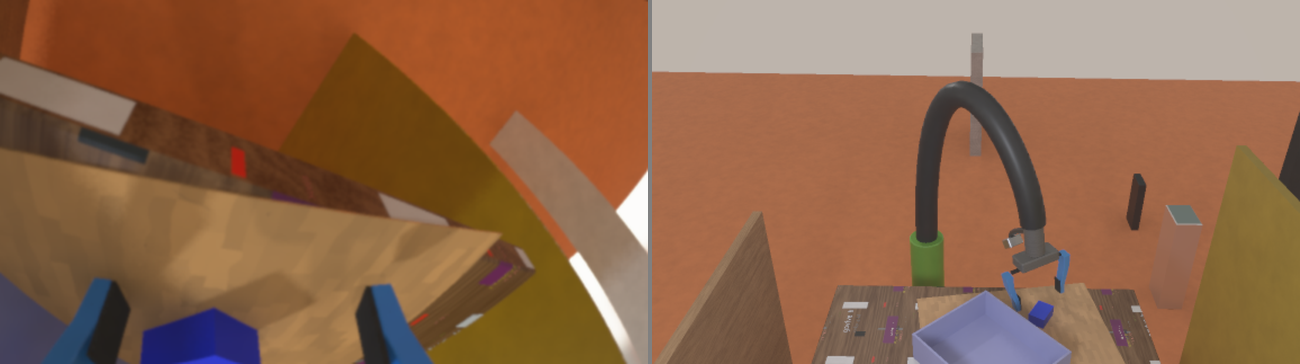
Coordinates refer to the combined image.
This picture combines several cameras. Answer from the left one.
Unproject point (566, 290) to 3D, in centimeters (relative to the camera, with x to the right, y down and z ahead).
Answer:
(30.5, 13.3, 31.3)

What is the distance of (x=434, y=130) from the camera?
591mm

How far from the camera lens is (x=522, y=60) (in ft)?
3.890

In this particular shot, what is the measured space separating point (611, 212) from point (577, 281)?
0.955 metres

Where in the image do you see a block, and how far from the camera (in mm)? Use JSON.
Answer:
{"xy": [201, 348], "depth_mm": 127}

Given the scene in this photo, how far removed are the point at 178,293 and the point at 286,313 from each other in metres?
0.057

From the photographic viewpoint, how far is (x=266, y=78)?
1.005m

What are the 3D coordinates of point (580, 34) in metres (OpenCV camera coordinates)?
(1.312, -0.689, 1.158)

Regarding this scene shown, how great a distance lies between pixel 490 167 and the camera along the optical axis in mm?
466

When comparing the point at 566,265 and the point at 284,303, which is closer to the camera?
the point at 284,303

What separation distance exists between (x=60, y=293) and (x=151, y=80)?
0.969m

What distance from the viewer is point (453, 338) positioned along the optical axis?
0.424 meters

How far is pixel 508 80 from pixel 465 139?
99.0 centimetres

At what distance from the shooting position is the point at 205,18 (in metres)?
0.826

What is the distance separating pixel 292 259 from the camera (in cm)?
12.6

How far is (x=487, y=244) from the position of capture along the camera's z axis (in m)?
0.161
